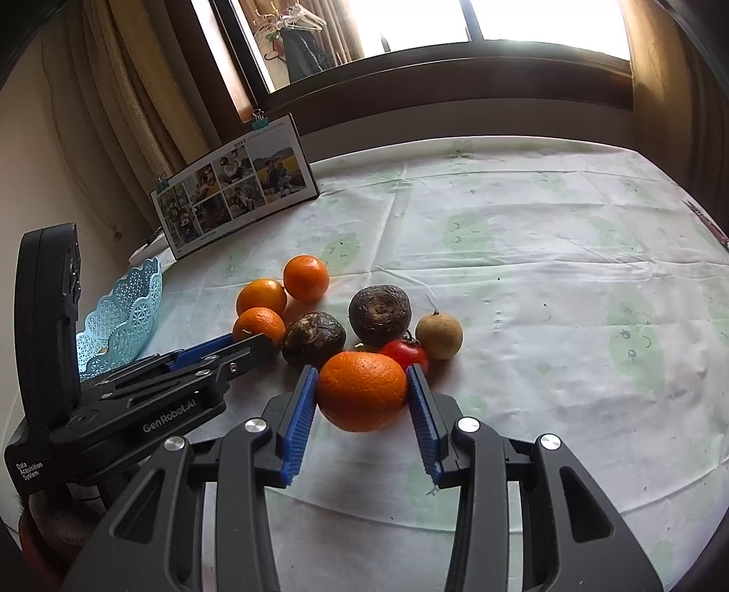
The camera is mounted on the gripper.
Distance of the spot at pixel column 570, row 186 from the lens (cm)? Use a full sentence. Looking through the camera, the spot at pixel column 570, row 186 is about 23.8cm away.
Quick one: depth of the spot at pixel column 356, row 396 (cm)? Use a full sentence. The spot at pixel column 356, row 396 has a depth from the camera of 10.1cm.
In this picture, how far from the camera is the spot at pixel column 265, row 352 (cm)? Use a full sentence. From the viewpoint of this photo, the spot at pixel column 265, row 352 is 16.7cm away.
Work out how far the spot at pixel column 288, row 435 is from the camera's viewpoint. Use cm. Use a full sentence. From where the picture was taken, the spot at pixel column 288, row 435 is about 7.5cm away.
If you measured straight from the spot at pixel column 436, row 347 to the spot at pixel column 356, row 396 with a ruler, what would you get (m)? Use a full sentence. The actual distance between the spot at pixel column 436, row 347 and the spot at pixel column 356, row 396 is close to 0.060m.
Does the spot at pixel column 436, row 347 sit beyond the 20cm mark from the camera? no
